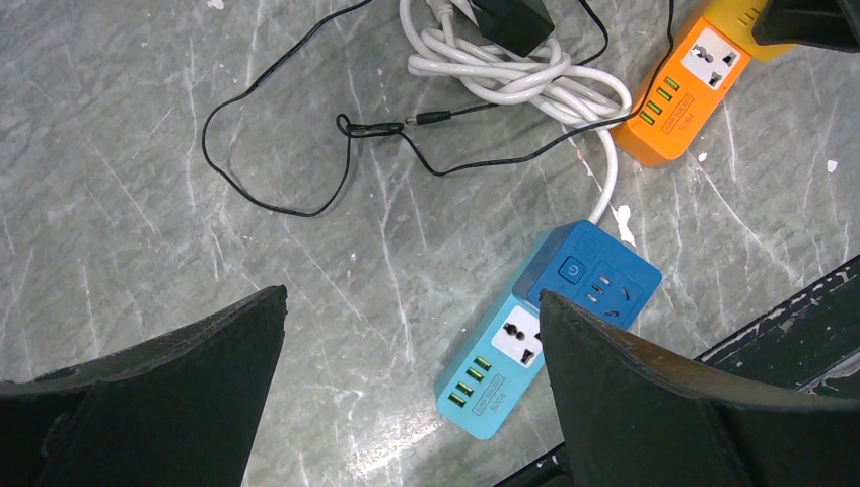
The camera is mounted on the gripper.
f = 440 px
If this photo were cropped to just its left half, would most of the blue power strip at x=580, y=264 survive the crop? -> No.
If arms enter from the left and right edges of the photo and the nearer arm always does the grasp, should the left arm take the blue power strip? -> No.
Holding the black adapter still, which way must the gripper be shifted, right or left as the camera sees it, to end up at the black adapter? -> Right.
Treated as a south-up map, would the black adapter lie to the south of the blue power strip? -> Yes.
